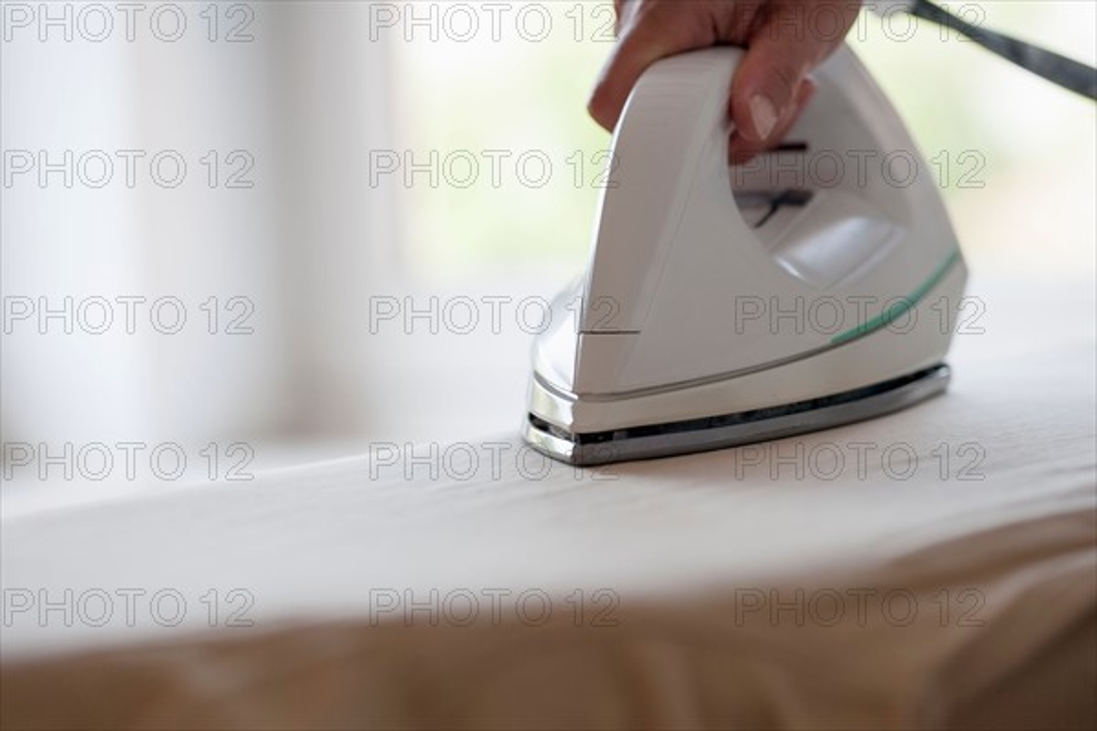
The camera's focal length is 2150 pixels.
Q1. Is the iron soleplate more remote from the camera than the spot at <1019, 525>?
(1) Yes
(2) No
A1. (1)

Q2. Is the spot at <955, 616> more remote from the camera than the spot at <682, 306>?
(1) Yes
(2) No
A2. (2)

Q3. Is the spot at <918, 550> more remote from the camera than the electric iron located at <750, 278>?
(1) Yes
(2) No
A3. (2)

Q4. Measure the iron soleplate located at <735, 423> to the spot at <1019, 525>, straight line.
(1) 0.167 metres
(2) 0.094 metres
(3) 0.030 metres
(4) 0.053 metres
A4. (1)

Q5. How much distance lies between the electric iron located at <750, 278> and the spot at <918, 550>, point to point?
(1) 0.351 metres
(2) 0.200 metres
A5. (2)

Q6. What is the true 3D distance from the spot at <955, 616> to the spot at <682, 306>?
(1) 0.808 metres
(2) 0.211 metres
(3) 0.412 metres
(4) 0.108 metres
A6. (2)

